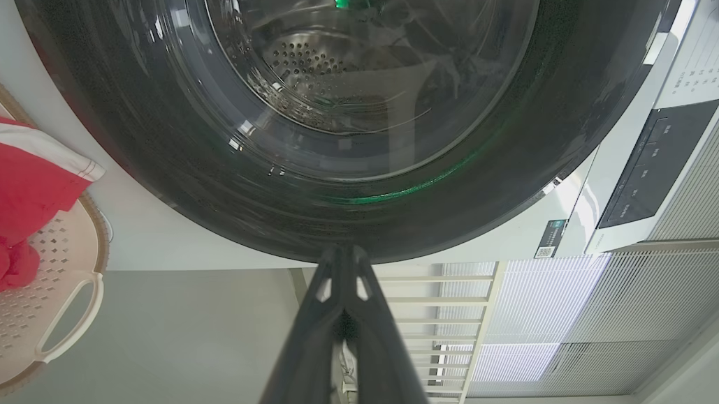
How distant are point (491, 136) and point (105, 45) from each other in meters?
0.347

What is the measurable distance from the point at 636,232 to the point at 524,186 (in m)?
0.222

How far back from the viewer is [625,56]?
0.261 m

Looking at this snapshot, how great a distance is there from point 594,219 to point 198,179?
45.5cm

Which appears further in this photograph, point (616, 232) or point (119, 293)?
point (119, 293)

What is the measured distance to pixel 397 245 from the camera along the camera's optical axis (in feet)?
1.266

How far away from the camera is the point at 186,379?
32.53 inches

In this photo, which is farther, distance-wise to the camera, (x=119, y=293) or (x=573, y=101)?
(x=119, y=293)

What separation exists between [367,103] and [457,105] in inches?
3.55

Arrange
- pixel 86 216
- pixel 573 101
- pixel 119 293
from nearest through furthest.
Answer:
pixel 573 101 → pixel 86 216 → pixel 119 293

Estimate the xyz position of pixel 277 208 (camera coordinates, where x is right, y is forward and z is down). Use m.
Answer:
(-0.090, 0.367, 0.007)

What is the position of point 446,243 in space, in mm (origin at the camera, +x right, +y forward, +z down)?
(93, 374, 45)

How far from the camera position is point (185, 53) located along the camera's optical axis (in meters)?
0.302

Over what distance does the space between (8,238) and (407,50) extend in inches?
17.99

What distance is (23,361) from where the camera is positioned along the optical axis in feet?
1.030

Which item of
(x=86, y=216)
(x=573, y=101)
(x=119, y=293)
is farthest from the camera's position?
(x=119, y=293)

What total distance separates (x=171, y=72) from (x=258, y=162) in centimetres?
11.5

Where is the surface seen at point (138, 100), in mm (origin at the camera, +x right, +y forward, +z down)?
(-201, 294, -92)

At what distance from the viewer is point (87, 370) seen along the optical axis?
1.759ft

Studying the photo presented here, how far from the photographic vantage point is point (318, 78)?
0.352 meters

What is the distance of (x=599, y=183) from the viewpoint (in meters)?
0.384

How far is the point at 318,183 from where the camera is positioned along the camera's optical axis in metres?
0.365

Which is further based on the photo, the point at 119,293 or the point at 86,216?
the point at 119,293
